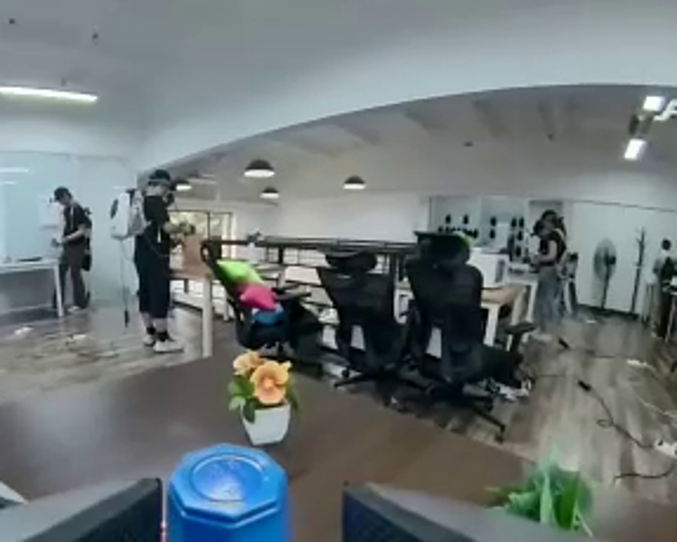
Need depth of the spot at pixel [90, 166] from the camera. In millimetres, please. 4363 mm
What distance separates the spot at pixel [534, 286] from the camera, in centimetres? 376.3 cm
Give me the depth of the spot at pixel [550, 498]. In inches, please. 12.6 in
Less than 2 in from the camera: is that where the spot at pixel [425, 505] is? No
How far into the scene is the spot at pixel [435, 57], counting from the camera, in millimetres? 2570 mm
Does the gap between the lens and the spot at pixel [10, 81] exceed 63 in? Yes
